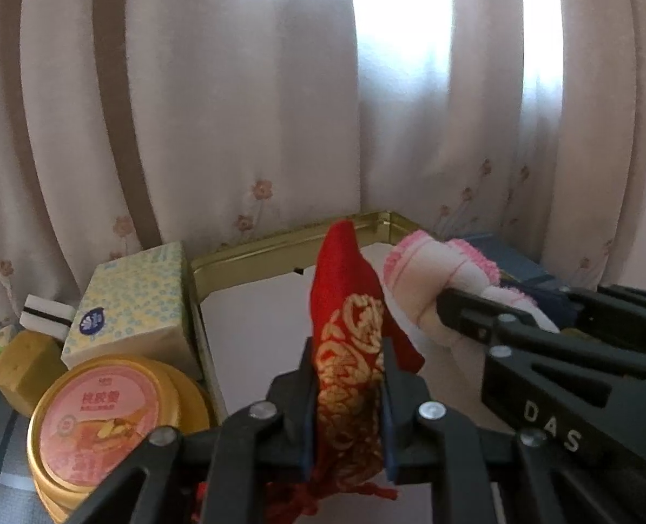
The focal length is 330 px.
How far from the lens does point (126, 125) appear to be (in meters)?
0.225

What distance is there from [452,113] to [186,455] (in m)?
0.328

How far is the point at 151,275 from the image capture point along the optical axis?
0.748ft

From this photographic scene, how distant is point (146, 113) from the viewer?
22.1cm

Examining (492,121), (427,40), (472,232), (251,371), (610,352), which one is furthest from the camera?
(472,232)

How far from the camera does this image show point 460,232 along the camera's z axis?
1.177 feet

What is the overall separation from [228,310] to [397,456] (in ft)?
0.700

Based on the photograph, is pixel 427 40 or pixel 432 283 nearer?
pixel 432 283

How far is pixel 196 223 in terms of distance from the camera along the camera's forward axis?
285 millimetres

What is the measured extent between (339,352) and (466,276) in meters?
0.088

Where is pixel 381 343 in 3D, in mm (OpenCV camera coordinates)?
(17, 24, 94)

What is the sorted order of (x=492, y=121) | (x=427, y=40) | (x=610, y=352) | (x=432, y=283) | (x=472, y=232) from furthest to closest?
1. (x=472, y=232)
2. (x=492, y=121)
3. (x=427, y=40)
4. (x=432, y=283)
5. (x=610, y=352)

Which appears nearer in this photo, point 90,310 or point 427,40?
point 90,310

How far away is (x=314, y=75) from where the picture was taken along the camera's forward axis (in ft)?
0.763

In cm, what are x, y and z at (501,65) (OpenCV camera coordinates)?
(17.1, -19.6, 24.8)

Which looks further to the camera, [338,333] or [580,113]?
[580,113]

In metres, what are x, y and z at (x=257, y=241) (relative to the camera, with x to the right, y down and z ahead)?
(-0.058, -0.018, 0.287)

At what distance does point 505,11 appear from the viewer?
214mm

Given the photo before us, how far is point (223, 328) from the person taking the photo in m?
0.241

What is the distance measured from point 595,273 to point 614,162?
116mm

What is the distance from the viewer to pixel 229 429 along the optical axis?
68 mm

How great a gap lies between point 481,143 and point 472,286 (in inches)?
8.79

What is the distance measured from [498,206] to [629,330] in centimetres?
28.4
